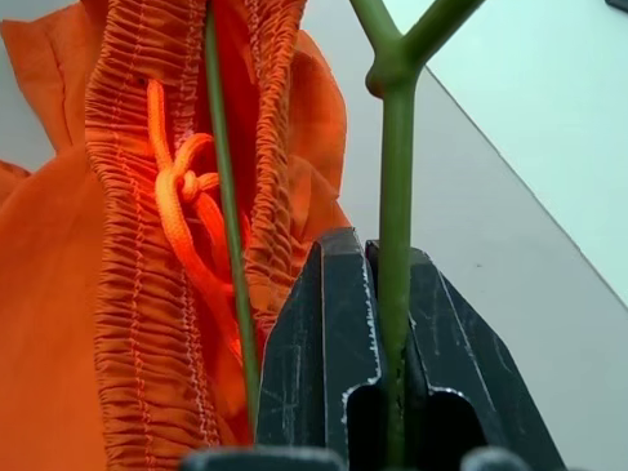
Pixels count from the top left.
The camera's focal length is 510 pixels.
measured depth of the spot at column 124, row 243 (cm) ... 11.6
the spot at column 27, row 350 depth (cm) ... 20.0
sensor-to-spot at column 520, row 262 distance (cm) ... 34.0
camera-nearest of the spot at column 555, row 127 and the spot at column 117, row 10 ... spot at column 117, row 10
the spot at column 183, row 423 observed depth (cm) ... 10.5
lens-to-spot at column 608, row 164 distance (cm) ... 40.4
